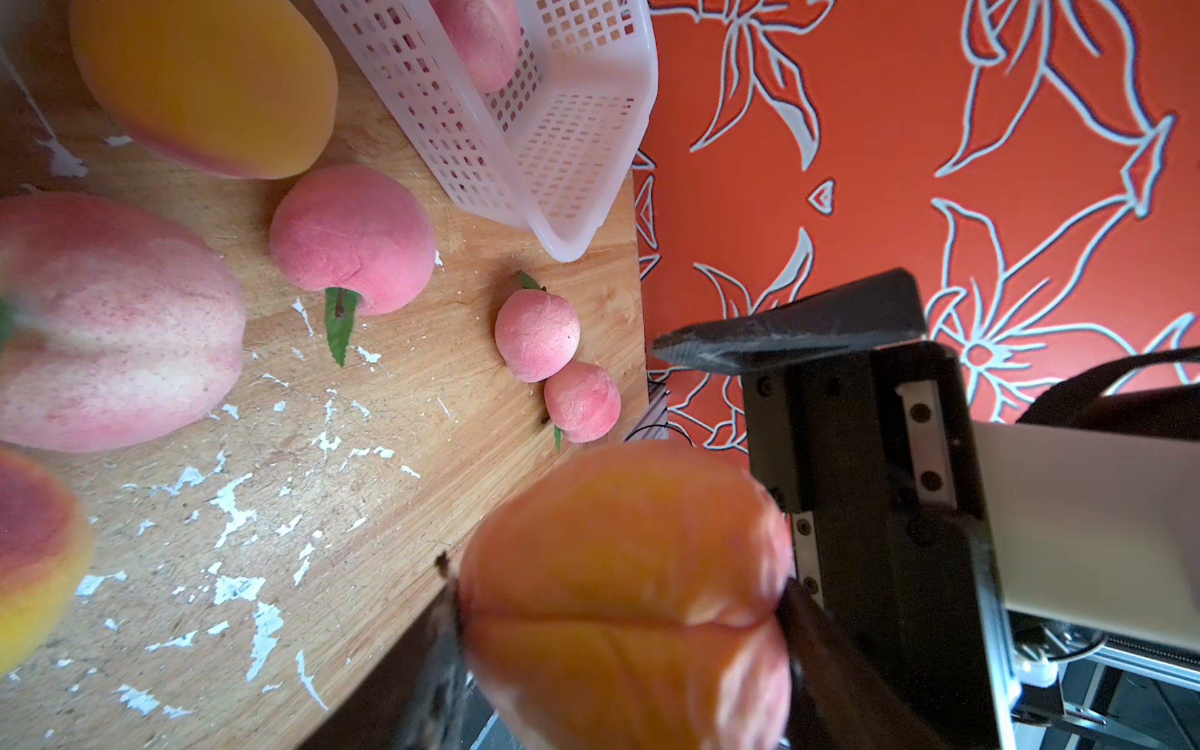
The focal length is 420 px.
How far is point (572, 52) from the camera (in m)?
0.395
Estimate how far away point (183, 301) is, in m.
0.144
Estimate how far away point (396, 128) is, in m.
0.285
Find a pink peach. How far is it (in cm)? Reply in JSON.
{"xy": [481, 39], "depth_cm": 25.7}
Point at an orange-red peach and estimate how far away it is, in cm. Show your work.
Pixel: (629, 572)
Edges: (460, 595), (781, 595)
Size in the image = 781 - 460 = 321 px
Real size ≈ 6.0 cm
Depth = focal length * real size / size in the image = 420 * 6.0 / 321 = 7.9 cm
